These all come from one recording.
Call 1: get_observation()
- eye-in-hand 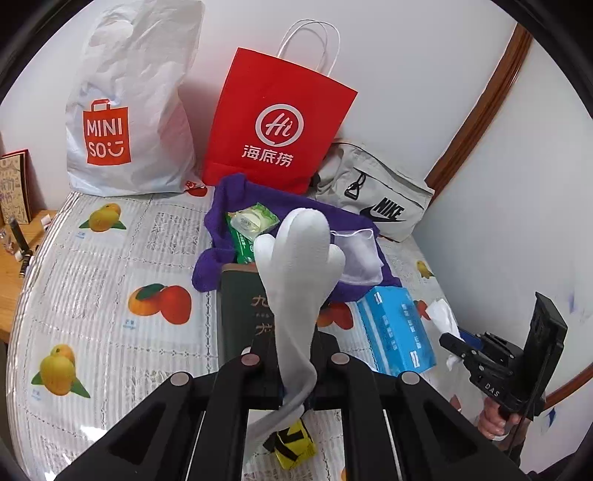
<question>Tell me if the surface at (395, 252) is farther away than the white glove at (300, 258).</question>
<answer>yes</answer>
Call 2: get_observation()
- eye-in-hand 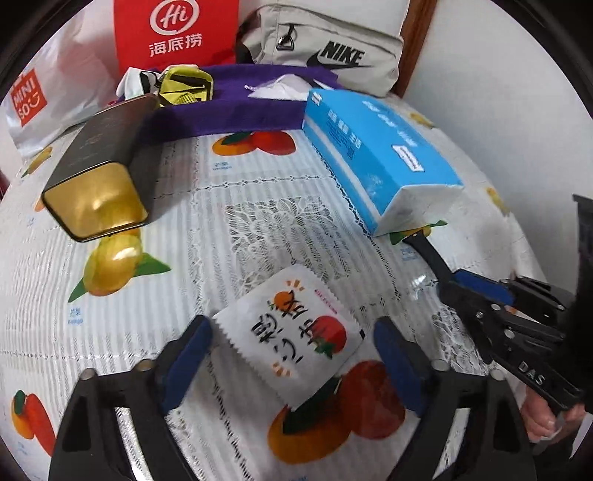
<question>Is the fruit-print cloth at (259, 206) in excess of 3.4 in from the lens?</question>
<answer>yes</answer>
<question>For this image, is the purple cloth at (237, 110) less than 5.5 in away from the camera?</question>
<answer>no</answer>
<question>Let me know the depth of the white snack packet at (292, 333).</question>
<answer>roughly 4.7 in</answer>
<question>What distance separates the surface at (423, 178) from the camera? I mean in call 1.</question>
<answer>roughly 27.4 in</answer>
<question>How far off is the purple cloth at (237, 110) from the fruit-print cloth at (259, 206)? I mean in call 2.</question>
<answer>roughly 4.7 in</answer>
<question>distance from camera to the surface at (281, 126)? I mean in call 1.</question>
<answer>roughly 13.9 in</answer>
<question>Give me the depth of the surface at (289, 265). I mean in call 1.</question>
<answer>roughly 2.3 in</answer>
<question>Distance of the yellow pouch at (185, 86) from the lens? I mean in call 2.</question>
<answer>roughly 8.3 in</answer>
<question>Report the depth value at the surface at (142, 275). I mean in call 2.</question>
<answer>roughly 4.8 in</answer>
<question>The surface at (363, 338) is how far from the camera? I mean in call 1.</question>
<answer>roughly 13.2 in</answer>
